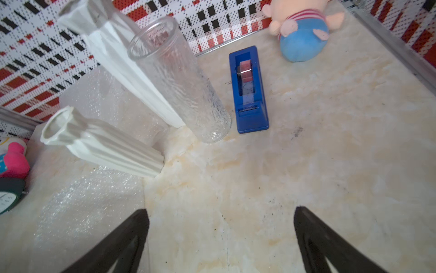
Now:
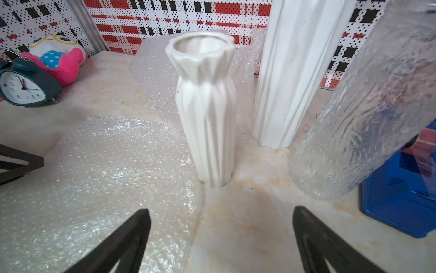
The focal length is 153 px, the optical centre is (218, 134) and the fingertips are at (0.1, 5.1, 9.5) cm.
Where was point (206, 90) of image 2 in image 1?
[79, 142]
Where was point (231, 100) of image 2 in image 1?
[101, 135]
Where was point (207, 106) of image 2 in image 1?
[88, 148]
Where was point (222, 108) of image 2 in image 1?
[99, 143]
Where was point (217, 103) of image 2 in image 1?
[91, 143]
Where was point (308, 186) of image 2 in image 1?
[208, 137]
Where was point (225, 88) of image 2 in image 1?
[90, 133]
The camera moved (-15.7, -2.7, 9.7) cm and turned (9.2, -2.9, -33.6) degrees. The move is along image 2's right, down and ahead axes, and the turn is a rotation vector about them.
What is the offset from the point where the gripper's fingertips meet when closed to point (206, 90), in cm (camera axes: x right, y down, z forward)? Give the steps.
Same point in image 1: (79, 142)
Lens distortion: small
With the camera's turn undone = (79, 142) rotated by (-9.2, 2.9, 33.6) degrees = (105, 92)
Shift in x = 105 − 206 = -101 px
Pixels from centre = 105 − 218 = -113 px
Depth = (focal length × move right − pixels from centre × move ahead) ÷ shift = (153 × (-15.7) − (-113) × 9.7) ÷ (-101) = (-2402.1 − (-1096.1)) ÷ (-101) = -1306 ÷ (-101) = 12.9 cm
Right of the camera ≈ -1.1 cm
Down from the camera ≈ -3.5 cm
Offset = (right, down, depth) − fingertips = (-1.1, -3.5, 12.9) − (0.1, 5.1, 9.5) = (-1.2, -8.6, 3.4) cm
Between the fingers? no
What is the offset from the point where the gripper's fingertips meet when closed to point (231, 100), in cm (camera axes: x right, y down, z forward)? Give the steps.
Same point in image 1: (101, 135)
Lens distortion: small
With the camera's turn undone = (101, 135) rotated by (-9.2, 2.9, 33.6) degrees = (126, 98)
Shift in x = 126 − 231 = -105 px
Pixels from centre = 126 − 218 = -92 px
Depth = (focal length × move right − pixels from centre × move ahead) ÷ shift = (153 × (-15.7) − (-92) × 9.7) ÷ (-105) = (-2402.1 − (-892.4)) ÷ (-105) = -1509.7 ÷ (-105) = 14.4 cm
Right of the camera ≈ 1.2 cm
Down from the camera ≈ -3.0 cm
Offset = (right, down, depth) − fingertips = (1.2, -3.0, 14.4) − (0.1, 5.1, 9.5) = (1.1, -8.1, 4.9) cm
Between the fingers? no
